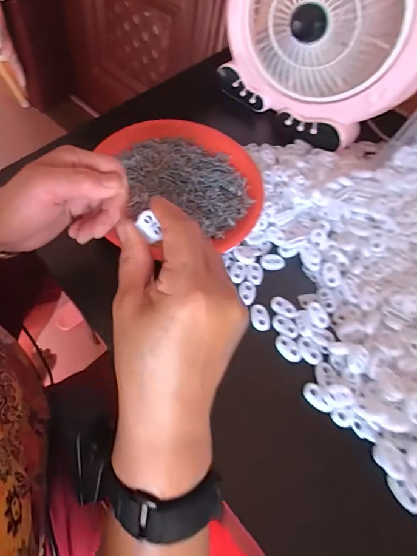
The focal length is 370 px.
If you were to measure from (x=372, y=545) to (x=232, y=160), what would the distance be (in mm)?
463

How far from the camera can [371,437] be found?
0.349 meters

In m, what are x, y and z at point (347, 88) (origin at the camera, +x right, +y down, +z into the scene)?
(0.151, -0.220, 0.409)

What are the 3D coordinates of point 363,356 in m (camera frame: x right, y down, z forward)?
(0.116, 0.051, 0.359)

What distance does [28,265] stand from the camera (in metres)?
0.521

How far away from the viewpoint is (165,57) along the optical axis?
105.6cm

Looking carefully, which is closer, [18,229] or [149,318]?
[149,318]

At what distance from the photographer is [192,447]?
24.9 centimetres

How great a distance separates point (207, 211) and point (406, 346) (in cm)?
20.1

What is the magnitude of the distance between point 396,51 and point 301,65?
98mm

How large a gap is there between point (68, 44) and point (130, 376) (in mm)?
1606

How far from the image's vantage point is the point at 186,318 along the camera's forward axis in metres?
0.204

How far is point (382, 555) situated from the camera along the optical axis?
1.796 ft

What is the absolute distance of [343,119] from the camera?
0.436m

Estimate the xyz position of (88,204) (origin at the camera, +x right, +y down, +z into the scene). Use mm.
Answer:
(-104, -66, 291)

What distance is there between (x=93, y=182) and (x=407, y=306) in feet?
0.946

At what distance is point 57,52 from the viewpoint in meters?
1.315

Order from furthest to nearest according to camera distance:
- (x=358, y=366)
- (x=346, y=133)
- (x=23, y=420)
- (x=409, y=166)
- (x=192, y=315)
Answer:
1. (x=346, y=133)
2. (x=409, y=166)
3. (x=358, y=366)
4. (x=23, y=420)
5. (x=192, y=315)

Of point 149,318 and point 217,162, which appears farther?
point 217,162

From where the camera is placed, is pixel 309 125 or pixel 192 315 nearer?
pixel 192 315

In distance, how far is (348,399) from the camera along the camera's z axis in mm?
351

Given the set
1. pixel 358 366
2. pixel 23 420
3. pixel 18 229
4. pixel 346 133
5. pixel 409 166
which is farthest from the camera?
pixel 346 133
